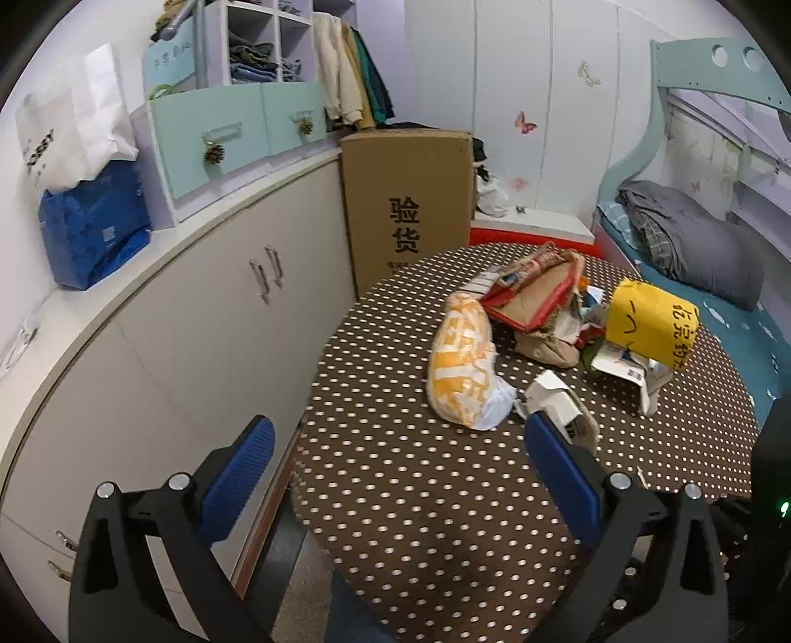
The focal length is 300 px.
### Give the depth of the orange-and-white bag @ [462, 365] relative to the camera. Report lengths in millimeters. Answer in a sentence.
The orange-and-white bag @ [462, 365] appears at a camera distance of 229 millimeters.

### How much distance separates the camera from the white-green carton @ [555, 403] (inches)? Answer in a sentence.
Seen from the camera, the white-green carton @ [555, 403] lies at a depth of 8 inches.

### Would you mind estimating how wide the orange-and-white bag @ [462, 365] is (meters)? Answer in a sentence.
The orange-and-white bag @ [462, 365] has a width of 0.06 meters.

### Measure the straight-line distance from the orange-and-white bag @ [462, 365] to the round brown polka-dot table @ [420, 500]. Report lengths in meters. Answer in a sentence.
From the orange-and-white bag @ [462, 365] to the round brown polka-dot table @ [420, 500] it is 0.11 meters.

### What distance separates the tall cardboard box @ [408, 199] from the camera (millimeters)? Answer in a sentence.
Looking through the camera, the tall cardboard box @ [408, 199] is about 974 millimeters away.

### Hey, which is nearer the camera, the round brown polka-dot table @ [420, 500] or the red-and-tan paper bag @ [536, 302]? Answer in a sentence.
Measured from the camera, the closer of the round brown polka-dot table @ [420, 500] and the red-and-tan paper bag @ [536, 302] is the round brown polka-dot table.

